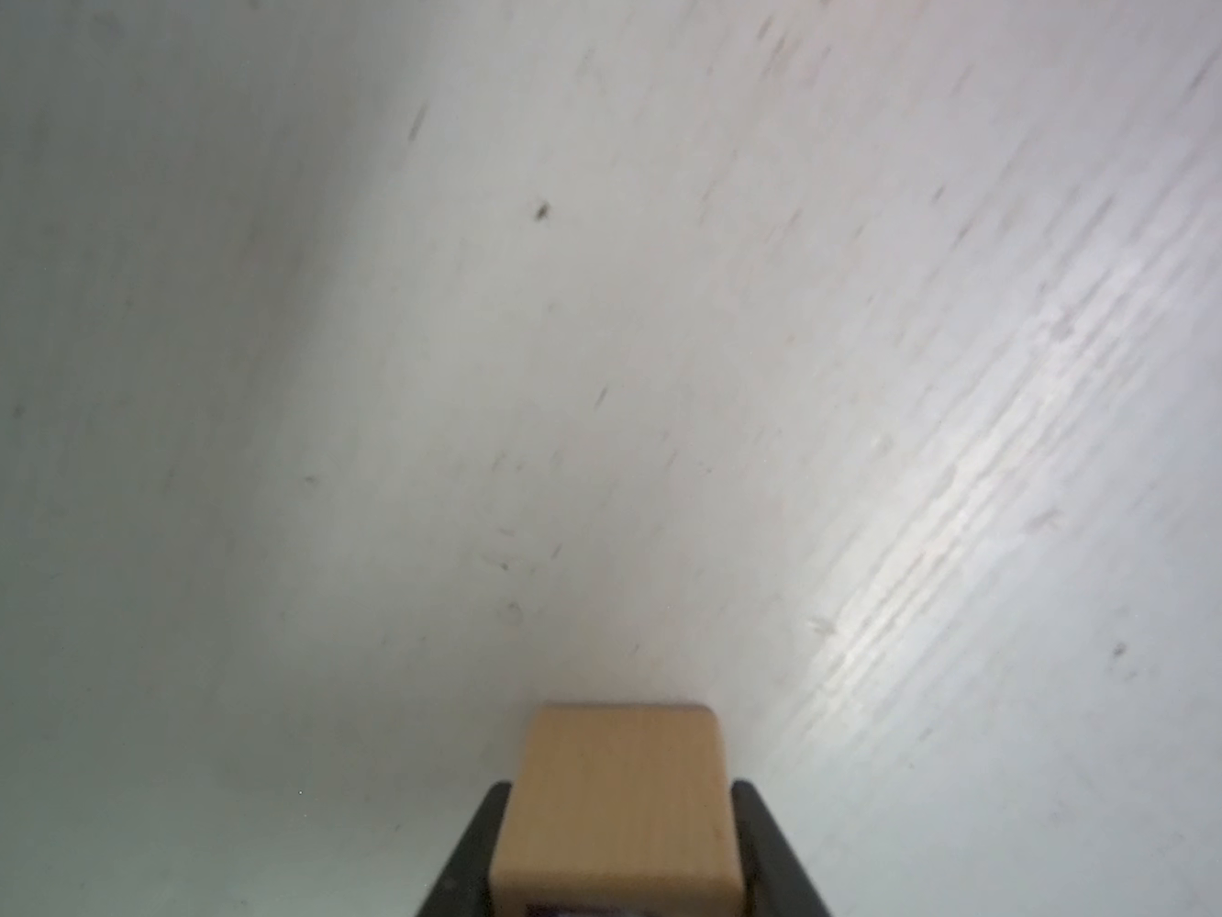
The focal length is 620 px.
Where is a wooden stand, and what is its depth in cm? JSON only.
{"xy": [620, 810], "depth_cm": 8.0}
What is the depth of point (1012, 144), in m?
0.07
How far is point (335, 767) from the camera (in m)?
0.10
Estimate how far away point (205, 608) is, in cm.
9.9
